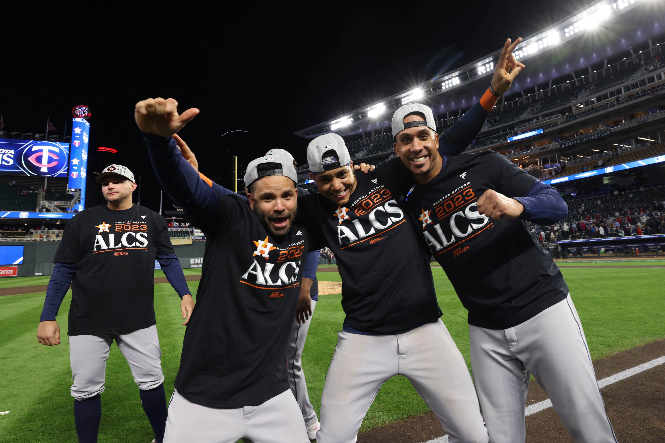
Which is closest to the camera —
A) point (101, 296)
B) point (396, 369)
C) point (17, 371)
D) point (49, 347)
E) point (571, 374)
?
point (571, 374)

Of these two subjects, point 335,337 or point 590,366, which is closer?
point 590,366

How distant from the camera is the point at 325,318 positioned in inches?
334

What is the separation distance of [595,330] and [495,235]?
5467mm

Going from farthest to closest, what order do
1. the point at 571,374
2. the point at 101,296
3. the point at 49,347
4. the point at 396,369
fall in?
the point at 49,347
the point at 101,296
the point at 396,369
the point at 571,374

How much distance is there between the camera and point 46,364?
18.4ft

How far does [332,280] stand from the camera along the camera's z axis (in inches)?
769

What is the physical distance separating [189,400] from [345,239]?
1.34 metres

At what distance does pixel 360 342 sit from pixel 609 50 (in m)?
50.5

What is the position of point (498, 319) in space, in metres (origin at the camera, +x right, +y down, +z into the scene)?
(1.04, 0.62, 2.13)

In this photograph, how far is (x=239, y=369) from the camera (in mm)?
1894

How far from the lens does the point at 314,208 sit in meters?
2.56

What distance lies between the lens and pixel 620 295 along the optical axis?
915cm

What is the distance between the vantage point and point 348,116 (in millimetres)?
54094

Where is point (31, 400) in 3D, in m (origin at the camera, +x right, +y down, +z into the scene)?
(-3.63, 2.17, 4.10)

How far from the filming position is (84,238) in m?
3.18

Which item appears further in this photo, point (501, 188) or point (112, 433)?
point (112, 433)

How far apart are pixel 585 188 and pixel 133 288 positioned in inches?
1850

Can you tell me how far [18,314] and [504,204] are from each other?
13.6 metres

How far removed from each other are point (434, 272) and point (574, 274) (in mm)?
7299

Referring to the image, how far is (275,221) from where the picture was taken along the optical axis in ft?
6.91

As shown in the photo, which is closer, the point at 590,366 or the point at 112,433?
the point at 590,366

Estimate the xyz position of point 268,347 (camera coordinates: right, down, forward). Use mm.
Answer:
(-375, 739, 1992)
